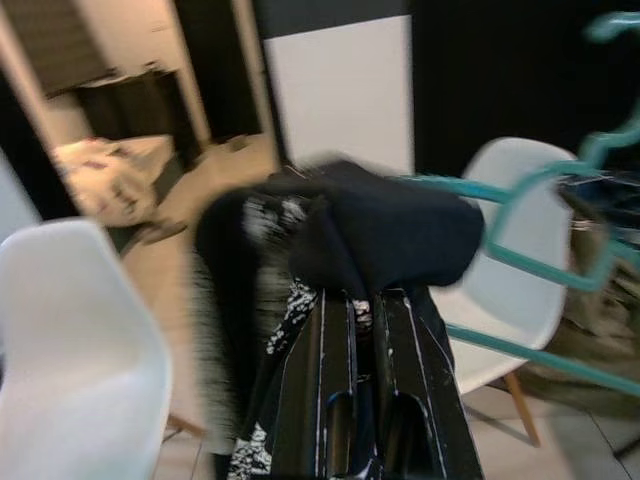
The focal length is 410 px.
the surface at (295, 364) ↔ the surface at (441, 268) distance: 5.5 centimetres
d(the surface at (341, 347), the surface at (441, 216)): 5.2 centimetres
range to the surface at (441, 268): 11.2 centimetres
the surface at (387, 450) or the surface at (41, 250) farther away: the surface at (41, 250)
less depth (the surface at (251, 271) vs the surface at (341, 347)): the surface at (341, 347)
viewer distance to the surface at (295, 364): 7.6 centimetres
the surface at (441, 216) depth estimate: 11.2 centimetres
